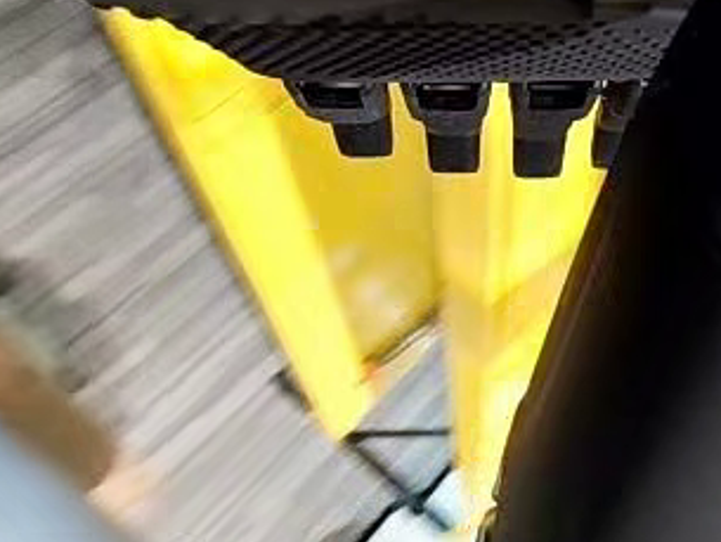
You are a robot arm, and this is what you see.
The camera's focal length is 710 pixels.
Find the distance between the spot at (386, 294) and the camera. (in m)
Approx. 1.256 metres

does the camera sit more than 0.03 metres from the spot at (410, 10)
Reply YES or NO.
YES

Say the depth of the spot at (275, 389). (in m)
Approx. 1.571 metres

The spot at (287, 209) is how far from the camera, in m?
Approx. 0.929 metres

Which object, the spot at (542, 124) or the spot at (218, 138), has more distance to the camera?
The spot at (218, 138)

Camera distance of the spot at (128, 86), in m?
Approx. 0.930 metres

